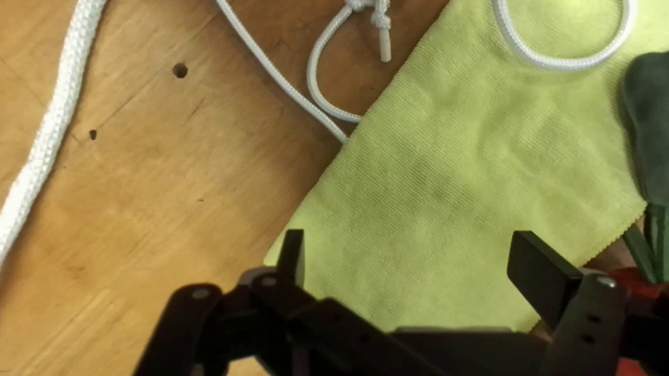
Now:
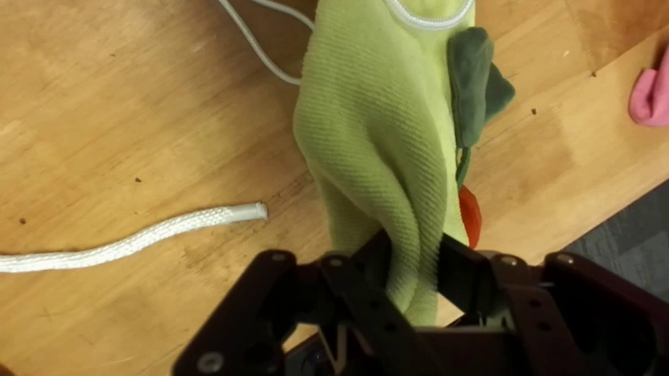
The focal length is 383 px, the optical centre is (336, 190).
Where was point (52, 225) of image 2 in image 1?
out of view
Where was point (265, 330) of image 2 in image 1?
on the gripper
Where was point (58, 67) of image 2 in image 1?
[147, 223]
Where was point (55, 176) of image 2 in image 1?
hidden
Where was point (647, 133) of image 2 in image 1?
out of view
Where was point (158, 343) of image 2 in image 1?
out of view
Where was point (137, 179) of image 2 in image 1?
hidden
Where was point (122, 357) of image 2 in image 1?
out of view
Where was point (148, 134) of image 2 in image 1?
hidden
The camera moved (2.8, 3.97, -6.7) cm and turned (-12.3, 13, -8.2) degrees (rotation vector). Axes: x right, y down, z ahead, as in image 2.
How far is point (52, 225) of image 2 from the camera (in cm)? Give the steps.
Same point in image 1: out of view, so can't triangulate
Depth by eye ≈ 30.6 cm
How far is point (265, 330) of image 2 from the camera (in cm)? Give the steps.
Same point in image 1: it moves with the camera, so can't triangulate
Depth by eye ≈ 9.3 cm
